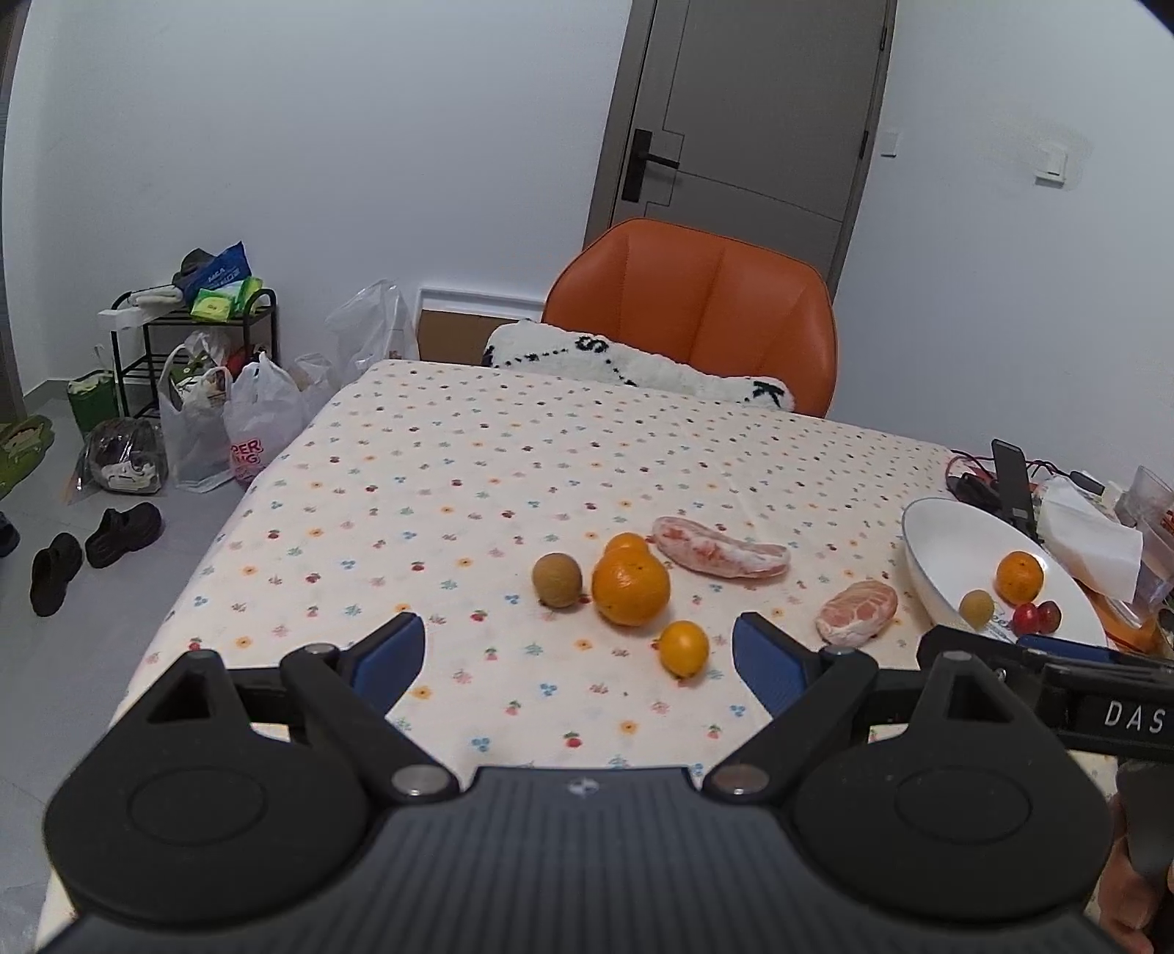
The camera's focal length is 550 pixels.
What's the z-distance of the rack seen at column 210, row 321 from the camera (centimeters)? Approx. 136.8 centimeters
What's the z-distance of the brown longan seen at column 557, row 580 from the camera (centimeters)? Approx. 26.8 centimeters
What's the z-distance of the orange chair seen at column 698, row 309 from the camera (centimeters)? Approx. 87.1 centimeters
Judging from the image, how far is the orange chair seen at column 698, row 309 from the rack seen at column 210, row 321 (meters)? Approx. 1.467 meters
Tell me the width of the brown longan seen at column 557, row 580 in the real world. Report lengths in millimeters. Approx. 25 millimeters
